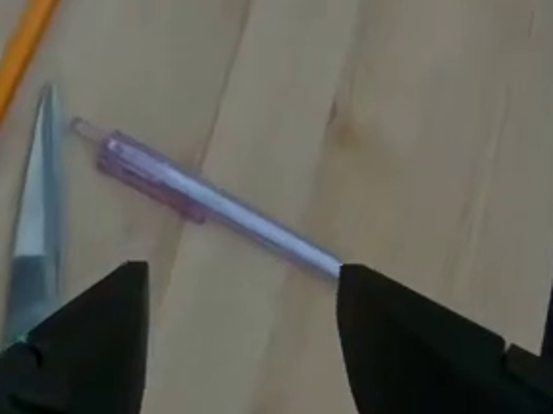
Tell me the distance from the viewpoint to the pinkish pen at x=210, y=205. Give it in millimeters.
It's about 216 mm away.
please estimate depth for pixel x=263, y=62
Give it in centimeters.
About 23.4 cm from the camera.
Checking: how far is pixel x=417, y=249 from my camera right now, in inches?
Roughly 10.9 in.
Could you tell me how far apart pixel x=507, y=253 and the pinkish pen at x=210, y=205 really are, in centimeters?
About 16.0 cm apart.
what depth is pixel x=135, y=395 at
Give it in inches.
I'd say 3.7 in.
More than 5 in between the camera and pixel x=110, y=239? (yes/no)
yes
